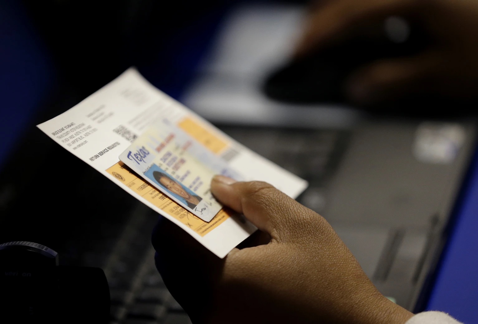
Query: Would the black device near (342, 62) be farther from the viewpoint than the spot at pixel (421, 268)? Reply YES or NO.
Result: YES
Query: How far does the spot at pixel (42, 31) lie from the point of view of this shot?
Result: Looks like 11.1 inches.
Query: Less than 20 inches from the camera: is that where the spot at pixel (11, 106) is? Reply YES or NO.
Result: YES
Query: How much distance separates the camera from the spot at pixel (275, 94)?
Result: Its depth is about 14.2 inches.
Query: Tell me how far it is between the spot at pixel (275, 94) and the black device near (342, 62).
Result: Around 2.0 inches, point to point.
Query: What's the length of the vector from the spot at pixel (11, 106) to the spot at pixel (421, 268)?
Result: Around 7.1 inches.
